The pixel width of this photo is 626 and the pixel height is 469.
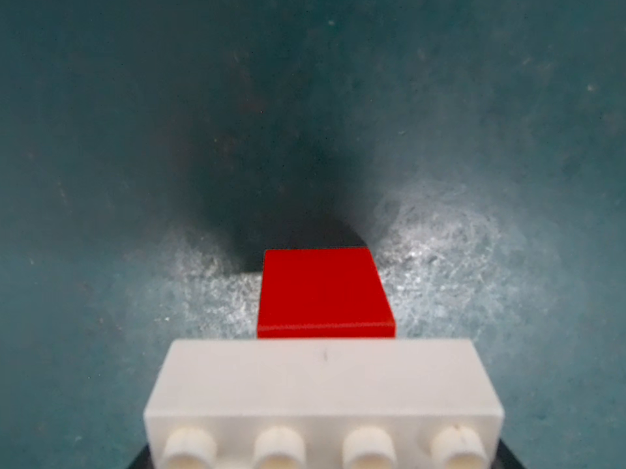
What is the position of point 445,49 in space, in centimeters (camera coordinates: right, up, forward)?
(3.4, 4.4, 11.0)

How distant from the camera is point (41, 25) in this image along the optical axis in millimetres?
105

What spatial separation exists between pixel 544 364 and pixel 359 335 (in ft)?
0.276

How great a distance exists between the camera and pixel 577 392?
0.152 meters

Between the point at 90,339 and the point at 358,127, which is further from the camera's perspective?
the point at 90,339

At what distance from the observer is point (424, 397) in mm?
79

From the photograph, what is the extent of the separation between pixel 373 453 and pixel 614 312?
0.109 m

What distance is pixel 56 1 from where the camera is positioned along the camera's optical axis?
0.103 metres

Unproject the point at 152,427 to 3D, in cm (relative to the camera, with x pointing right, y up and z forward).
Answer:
(-2.8, -3.1, 7.6)

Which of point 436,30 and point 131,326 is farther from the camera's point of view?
point 131,326

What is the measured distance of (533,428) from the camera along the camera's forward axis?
0.157 meters

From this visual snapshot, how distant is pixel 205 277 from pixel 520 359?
10.6 cm

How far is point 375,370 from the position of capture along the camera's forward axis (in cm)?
8.3

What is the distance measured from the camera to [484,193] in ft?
0.407

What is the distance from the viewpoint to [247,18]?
10.6cm

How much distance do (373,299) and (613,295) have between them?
0.282ft

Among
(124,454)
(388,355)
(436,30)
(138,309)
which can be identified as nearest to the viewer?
(388,355)

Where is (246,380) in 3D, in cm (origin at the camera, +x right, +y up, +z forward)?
(-1.2, -2.5, 8.1)

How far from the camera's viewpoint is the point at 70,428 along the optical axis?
0.492 ft

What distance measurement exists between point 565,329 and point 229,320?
10.8 cm

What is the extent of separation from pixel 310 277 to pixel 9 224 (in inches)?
3.35

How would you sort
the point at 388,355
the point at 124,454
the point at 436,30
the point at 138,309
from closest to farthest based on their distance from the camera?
1. the point at 388,355
2. the point at 436,30
3. the point at 138,309
4. the point at 124,454

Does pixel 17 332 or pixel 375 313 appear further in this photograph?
pixel 17 332
